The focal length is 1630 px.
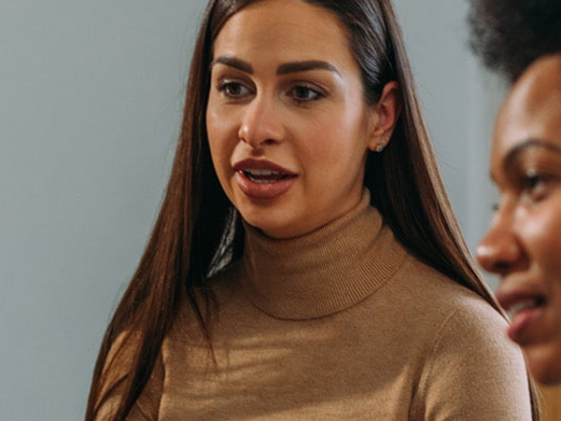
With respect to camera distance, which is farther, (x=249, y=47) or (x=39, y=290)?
(x=39, y=290)

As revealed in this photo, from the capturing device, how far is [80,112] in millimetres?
3358

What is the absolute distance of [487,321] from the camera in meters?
1.51

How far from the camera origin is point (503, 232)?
3.35ft

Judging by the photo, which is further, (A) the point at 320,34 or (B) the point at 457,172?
(B) the point at 457,172

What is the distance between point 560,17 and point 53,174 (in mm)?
2354

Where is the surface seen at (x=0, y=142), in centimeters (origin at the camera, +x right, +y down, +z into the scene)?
(-56, -14, 325)

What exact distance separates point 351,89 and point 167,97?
1920 mm

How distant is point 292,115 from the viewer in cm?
154

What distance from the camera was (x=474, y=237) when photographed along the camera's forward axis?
312 centimetres

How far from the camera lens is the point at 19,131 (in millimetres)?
3279

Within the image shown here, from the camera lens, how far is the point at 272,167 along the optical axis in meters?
1.55

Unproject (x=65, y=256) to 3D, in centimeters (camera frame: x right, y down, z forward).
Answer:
(-44, 9, 331)

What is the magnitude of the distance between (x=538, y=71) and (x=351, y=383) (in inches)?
21.7

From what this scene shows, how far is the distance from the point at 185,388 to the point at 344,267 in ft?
0.66

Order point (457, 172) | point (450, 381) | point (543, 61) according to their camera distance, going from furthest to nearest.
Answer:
1. point (457, 172)
2. point (450, 381)
3. point (543, 61)

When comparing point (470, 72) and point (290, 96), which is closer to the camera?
point (290, 96)

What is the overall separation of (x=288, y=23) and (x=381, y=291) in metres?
0.27

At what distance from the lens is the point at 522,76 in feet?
3.48

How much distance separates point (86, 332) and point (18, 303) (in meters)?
0.16

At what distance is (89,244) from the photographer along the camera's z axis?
11.0ft

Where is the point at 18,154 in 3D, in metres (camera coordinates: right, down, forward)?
(-0.53, -0.11, 3.28)

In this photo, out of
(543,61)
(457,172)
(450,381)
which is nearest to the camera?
(543,61)
